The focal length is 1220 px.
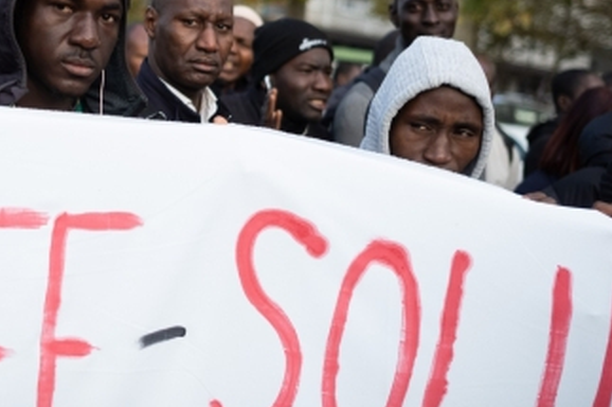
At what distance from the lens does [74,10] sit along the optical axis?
284 centimetres

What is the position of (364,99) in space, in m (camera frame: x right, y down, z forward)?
(0.24, -0.42, 4.96)

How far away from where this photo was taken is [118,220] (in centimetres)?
239

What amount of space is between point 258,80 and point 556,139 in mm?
1331

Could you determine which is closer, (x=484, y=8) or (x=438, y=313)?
(x=438, y=313)

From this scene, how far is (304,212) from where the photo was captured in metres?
2.48

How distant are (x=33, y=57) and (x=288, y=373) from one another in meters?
1.01

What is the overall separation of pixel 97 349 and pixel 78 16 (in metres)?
0.88

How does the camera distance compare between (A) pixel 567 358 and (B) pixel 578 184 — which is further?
(B) pixel 578 184

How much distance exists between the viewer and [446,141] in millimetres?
3273

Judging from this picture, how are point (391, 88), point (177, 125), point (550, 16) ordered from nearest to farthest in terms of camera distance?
point (177, 125) < point (391, 88) < point (550, 16)

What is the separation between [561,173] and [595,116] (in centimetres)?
28

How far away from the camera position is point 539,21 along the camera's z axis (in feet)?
122

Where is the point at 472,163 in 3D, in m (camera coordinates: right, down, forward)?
(0.45, -0.11, 3.37)

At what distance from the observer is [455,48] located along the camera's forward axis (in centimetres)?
337

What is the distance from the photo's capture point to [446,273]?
8.37 feet

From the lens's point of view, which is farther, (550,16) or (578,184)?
(550,16)

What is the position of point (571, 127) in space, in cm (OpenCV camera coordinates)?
(114, -33, 535)

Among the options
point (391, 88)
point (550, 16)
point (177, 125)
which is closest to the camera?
point (177, 125)

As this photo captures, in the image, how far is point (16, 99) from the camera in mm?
2790

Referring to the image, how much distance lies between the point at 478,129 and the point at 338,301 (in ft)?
3.38

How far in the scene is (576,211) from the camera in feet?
8.74

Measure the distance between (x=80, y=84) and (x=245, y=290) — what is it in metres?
0.75
